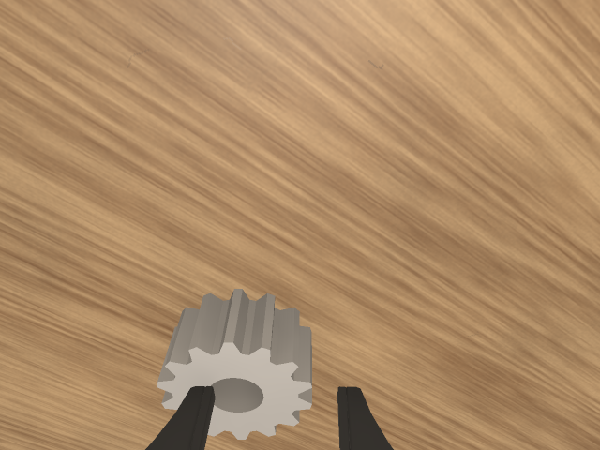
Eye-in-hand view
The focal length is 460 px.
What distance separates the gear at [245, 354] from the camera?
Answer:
10.7 centimetres
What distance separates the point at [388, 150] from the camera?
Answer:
9.7 centimetres
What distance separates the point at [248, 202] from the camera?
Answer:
10.4 centimetres
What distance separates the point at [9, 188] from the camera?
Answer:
10.4 centimetres
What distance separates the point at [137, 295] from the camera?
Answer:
12.1 centimetres
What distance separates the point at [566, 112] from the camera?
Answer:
9.2 centimetres
